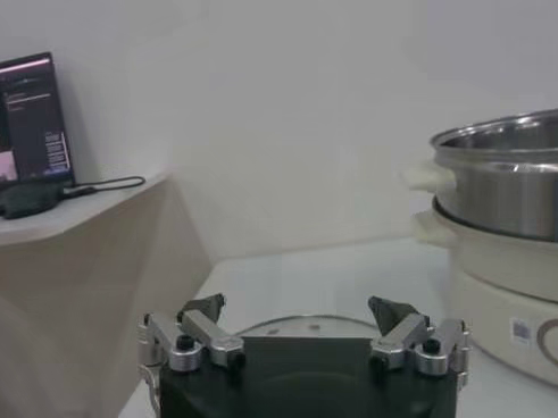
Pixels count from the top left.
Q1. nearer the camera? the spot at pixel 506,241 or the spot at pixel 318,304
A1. Closer: the spot at pixel 506,241

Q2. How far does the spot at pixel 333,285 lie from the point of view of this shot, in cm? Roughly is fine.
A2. Roughly 60 cm.

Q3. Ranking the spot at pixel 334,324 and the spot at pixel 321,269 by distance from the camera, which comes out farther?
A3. Farther: the spot at pixel 321,269

